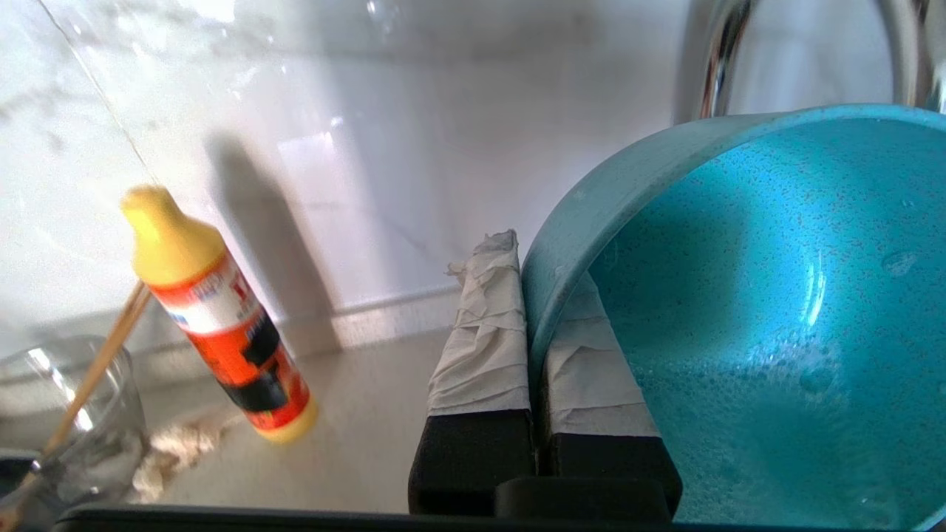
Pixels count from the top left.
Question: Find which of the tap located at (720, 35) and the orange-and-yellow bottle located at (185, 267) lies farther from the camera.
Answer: tap

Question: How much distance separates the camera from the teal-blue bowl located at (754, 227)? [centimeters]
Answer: 14.0

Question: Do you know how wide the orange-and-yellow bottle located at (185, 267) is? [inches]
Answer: 1.9

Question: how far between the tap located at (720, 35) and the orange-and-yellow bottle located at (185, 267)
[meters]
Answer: 0.406

